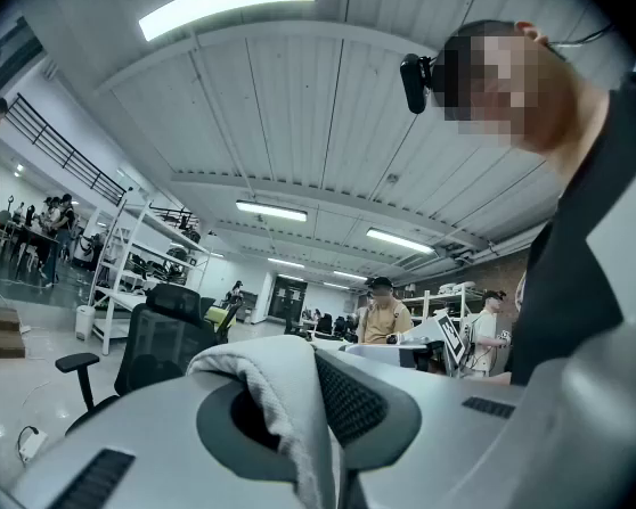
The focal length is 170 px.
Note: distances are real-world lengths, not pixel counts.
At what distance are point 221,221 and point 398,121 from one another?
4.55 m

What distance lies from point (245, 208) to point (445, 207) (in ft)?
10.36

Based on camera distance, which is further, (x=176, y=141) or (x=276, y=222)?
(x=276, y=222)

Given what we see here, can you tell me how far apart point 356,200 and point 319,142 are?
3.381 ft

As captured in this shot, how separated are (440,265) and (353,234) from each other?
2.13 m

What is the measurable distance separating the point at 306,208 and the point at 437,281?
3.54 meters

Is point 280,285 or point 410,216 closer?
point 410,216

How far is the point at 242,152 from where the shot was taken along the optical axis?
203.5 cm

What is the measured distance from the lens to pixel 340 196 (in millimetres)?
2531

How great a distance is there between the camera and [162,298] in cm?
76.9

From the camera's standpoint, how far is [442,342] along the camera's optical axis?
0.17 m

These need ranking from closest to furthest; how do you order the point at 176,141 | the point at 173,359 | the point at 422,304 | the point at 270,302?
1. the point at 173,359
2. the point at 176,141
3. the point at 422,304
4. the point at 270,302

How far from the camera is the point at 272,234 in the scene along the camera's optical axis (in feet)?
14.21

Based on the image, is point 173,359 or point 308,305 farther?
point 308,305

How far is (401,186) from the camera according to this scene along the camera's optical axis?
214.1cm

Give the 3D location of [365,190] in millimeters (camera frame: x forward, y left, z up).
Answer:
(2406, -688, 925)

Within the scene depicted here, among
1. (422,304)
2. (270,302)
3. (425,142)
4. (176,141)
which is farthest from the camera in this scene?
(270,302)

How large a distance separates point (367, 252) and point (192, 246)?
410.0 centimetres

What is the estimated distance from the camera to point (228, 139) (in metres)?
1.83

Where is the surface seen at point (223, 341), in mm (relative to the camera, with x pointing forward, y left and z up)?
(2127, 1367, -1269)

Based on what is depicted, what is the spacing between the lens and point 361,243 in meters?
4.02

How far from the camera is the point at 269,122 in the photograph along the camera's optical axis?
1593 mm

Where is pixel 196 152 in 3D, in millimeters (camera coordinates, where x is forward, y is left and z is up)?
(2043, 1790, 1590)
